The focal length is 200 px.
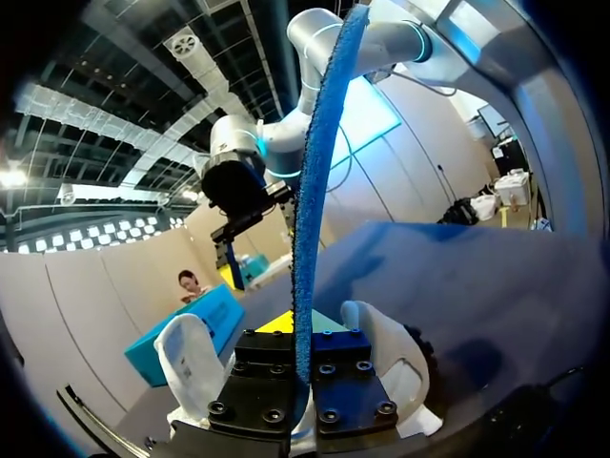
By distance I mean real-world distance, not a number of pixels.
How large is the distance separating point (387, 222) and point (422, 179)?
170.9cm

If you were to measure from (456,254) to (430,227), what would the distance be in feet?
0.592

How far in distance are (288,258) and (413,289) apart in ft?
5.410

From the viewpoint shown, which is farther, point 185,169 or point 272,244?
point 185,169

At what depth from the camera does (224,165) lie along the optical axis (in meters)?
0.216

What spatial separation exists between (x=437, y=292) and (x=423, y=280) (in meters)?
0.049

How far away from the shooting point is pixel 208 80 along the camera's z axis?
2.846 meters

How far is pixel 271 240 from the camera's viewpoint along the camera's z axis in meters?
2.395

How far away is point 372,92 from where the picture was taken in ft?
4.137

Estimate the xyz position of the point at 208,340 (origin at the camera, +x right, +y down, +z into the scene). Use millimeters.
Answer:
(-76, 85, 133)

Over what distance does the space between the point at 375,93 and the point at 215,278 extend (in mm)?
2907

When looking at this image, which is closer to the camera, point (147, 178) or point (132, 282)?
point (132, 282)

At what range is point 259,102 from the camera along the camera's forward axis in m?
4.534

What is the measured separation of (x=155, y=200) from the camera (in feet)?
17.433

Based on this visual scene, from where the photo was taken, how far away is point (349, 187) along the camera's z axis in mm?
2112

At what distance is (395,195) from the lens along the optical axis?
2030 mm

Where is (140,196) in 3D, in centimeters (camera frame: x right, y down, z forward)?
(-490.5, -114.0, 454.9)

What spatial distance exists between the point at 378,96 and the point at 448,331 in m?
1.699

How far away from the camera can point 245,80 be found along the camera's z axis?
11.656 ft

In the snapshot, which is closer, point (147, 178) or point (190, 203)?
point (147, 178)

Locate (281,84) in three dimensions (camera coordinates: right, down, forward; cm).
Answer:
(-55.4, -384.2, 413.5)

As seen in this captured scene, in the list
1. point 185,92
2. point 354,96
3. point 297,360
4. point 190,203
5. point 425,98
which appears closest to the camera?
point 297,360

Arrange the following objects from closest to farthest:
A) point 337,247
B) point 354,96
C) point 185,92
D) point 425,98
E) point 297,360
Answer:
point 297,360
point 337,247
point 354,96
point 425,98
point 185,92
